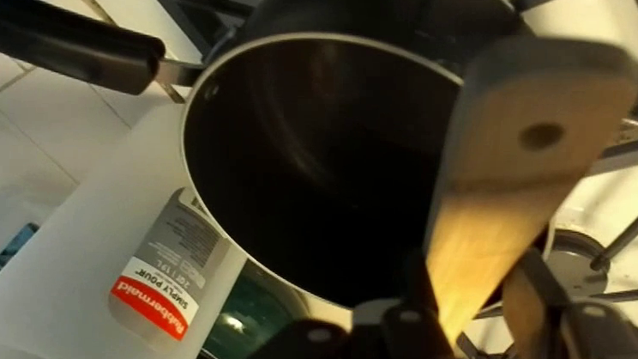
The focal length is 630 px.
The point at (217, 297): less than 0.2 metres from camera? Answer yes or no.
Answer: no
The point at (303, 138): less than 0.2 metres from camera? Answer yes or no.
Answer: no
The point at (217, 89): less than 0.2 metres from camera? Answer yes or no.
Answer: no
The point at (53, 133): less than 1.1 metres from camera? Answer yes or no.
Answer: yes
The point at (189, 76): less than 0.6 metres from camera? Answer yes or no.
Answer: yes
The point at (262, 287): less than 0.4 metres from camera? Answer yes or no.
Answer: no
